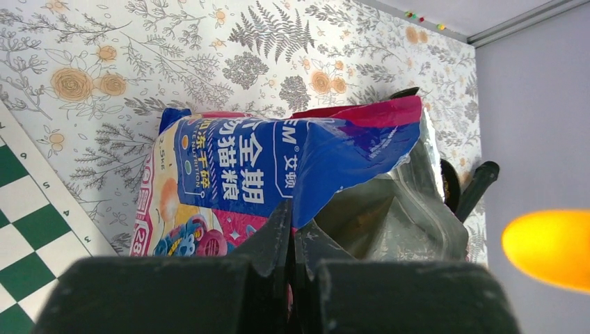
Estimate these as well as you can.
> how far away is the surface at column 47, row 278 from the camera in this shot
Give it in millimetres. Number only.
321
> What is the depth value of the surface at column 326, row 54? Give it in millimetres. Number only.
538
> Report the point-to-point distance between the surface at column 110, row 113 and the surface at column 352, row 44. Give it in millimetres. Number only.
429
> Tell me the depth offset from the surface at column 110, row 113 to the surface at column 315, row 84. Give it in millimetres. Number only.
158
